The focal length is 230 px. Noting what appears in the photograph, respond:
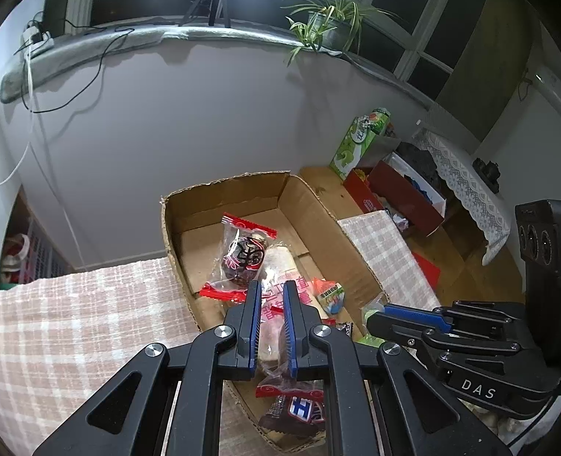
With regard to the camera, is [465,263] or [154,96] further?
[465,263]

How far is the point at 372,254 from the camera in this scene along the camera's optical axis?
0.330 meters

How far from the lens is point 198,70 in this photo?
394 millimetres

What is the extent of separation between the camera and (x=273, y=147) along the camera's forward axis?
699 millimetres

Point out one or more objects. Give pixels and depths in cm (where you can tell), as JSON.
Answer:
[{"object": "green carton", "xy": [361, 142], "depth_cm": 74.2}, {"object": "red box", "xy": [404, 194], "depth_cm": 68.1}, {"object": "pink bread pack", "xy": [276, 268], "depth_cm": 21.9}, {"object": "checked bench", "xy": [74, 315]}]

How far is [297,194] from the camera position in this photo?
28.5 centimetres

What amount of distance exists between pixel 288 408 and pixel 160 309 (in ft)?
0.509

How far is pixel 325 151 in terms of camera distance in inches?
32.51

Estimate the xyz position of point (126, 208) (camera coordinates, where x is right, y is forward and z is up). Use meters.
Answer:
(-0.486, 0.593, 0.064)

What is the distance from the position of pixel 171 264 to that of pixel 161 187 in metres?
0.542

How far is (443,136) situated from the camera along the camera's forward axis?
0.992 meters

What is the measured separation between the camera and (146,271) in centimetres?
21.4

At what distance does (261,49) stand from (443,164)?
993 mm

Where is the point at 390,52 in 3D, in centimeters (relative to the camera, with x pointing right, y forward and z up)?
(91.7, 126.4, 143.0)

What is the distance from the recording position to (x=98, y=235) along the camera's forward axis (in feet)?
1.989

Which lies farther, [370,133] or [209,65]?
[370,133]

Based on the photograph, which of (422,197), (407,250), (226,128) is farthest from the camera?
(422,197)

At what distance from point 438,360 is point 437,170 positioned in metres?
1.171
